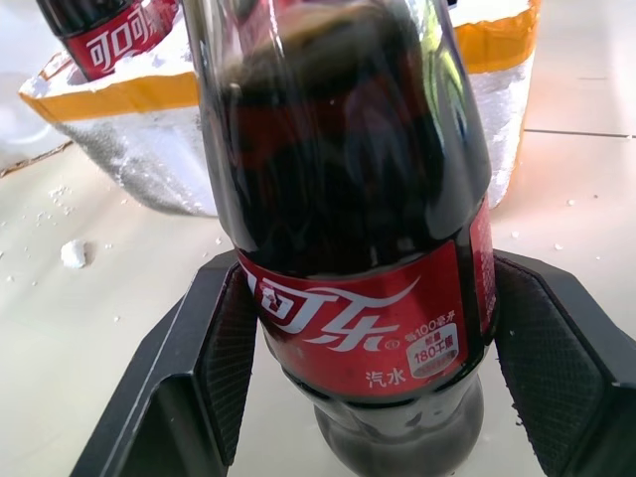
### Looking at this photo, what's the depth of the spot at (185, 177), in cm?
Roughly 22.0 cm from the viewpoint.

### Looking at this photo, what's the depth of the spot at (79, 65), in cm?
Roughly 20.1 cm from the viewpoint.

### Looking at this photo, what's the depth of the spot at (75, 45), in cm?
Roughly 19.5 cm from the viewpoint.

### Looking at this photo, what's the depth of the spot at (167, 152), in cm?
Roughly 20.6 cm from the viewpoint.

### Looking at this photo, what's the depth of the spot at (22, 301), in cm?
Roughly 26.4 cm from the viewpoint.

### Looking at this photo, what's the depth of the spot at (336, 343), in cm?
Roughly 6.8 cm from the viewpoint.

